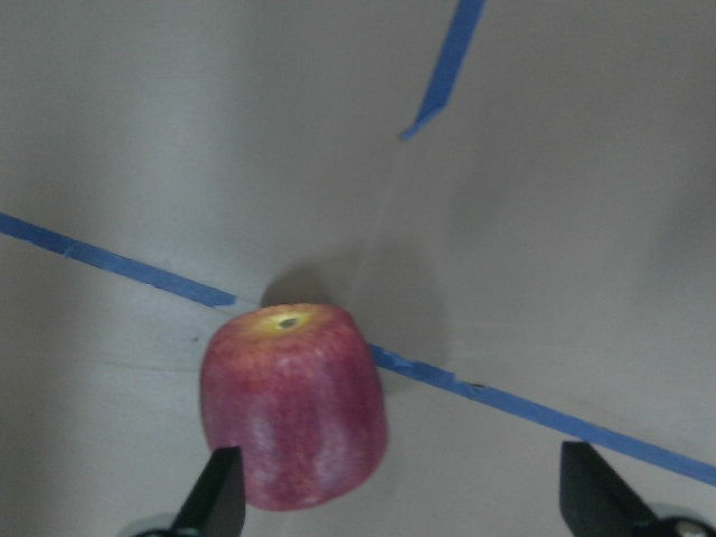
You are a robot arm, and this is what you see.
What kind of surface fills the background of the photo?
A plain, light grey surface
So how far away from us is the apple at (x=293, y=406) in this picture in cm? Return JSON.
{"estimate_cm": 19.2}
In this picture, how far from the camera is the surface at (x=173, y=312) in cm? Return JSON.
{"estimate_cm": 25.1}
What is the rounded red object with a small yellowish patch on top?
An apple
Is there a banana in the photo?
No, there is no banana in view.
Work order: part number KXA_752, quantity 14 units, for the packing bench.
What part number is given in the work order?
The part number is KXA_752.
